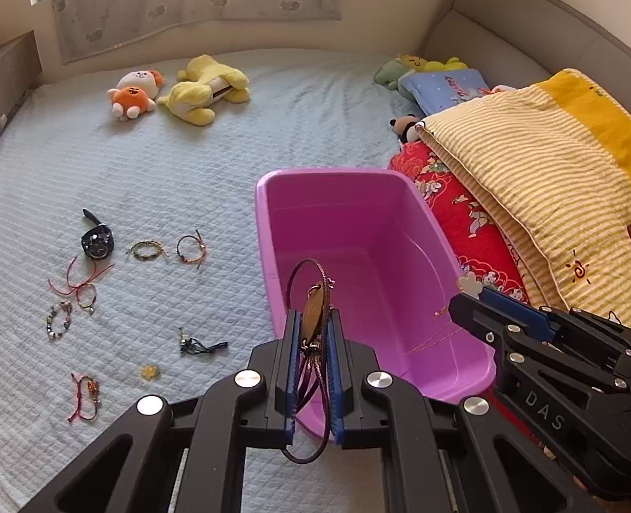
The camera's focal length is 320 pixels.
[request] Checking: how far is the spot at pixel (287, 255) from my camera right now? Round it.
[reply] 0.58 m
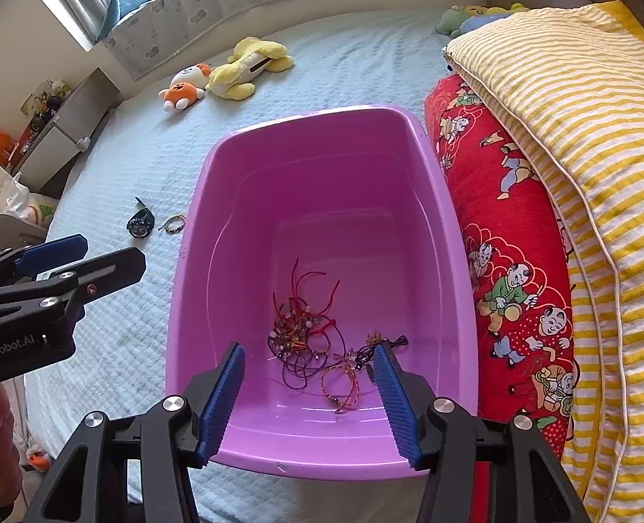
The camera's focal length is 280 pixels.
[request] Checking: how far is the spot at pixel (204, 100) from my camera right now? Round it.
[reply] 0.71 m
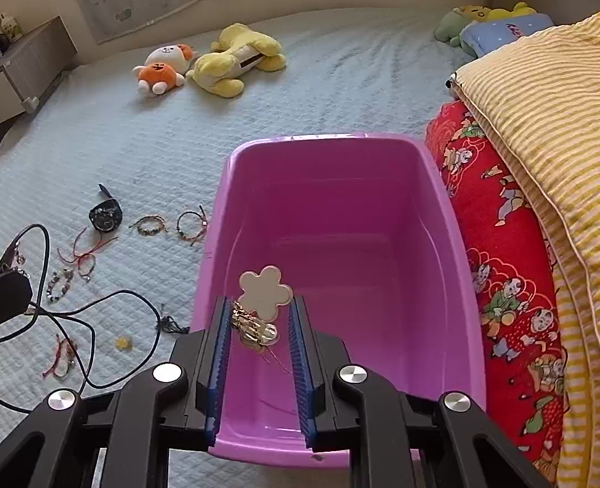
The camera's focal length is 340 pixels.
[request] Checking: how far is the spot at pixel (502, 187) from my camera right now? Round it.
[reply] 0.34 m
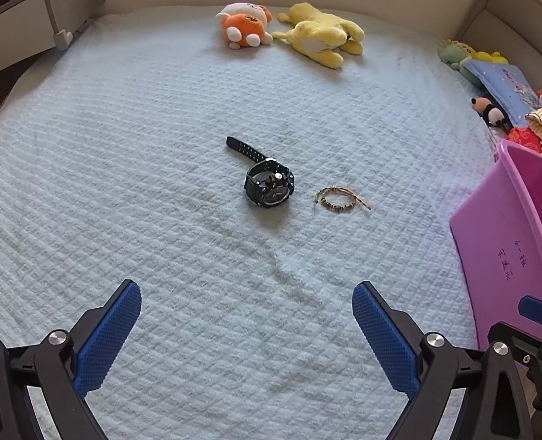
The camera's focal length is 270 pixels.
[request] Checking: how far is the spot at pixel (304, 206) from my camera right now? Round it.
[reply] 0.38 m
